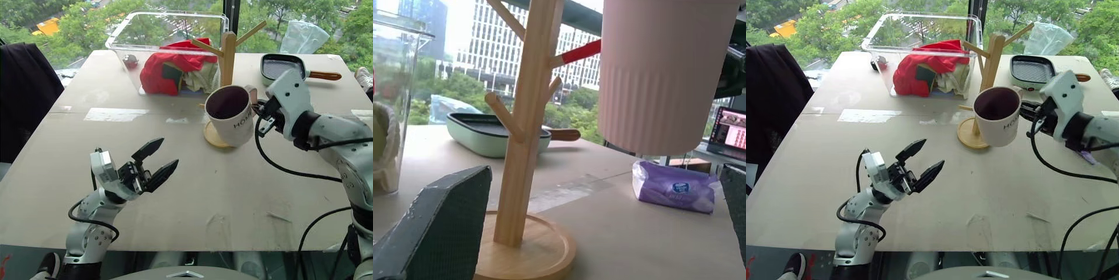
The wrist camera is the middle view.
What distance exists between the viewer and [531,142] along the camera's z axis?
26.0 centimetres

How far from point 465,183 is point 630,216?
1.351 feet

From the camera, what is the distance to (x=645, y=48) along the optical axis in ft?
0.69

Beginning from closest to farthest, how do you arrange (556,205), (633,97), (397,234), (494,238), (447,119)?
(397,234) → (633,97) → (494,238) → (556,205) → (447,119)

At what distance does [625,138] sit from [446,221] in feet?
0.61

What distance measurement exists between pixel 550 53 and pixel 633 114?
7.4cm

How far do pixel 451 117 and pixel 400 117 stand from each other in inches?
11.87

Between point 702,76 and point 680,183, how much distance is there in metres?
0.35

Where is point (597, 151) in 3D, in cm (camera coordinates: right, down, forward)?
(10.4, 3.1, 89.7)

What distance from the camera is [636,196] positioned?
0.55 metres

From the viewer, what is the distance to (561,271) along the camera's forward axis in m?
0.27

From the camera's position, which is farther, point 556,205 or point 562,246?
point 556,205

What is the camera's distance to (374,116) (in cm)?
33.6

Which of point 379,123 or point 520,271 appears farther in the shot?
point 379,123

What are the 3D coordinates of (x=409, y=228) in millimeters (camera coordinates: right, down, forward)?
(-29, 17, 63)

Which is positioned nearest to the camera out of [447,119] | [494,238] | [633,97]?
[633,97]

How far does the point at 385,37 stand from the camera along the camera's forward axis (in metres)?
0.33

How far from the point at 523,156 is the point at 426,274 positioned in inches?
7.90

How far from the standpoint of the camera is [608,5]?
231mm

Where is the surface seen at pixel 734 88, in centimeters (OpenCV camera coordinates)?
(15.1, -4.4, 27.8)

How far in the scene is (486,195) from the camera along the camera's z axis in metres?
0.10

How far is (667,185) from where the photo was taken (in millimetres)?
530

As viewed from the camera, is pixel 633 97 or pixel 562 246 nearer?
pixel 633 97
